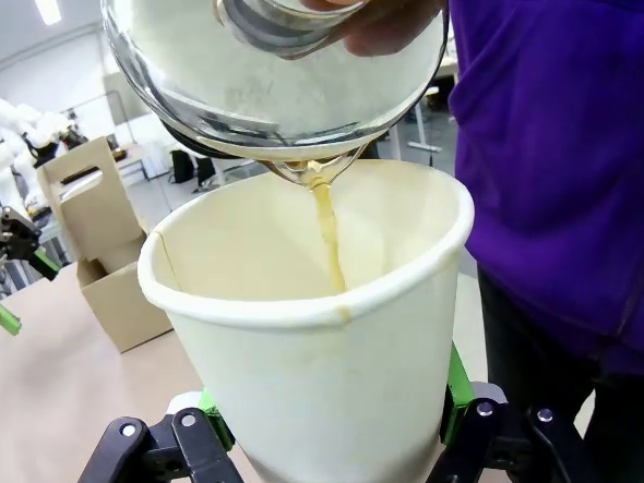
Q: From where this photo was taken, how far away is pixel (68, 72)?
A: ~4.76 m
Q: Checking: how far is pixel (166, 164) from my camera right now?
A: ~5.39 m
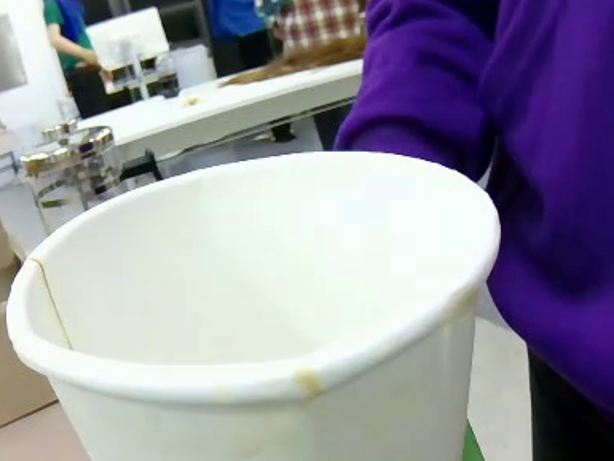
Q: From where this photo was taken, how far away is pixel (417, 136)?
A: ~0.30 m
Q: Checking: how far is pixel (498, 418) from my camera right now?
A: ~1.45 m
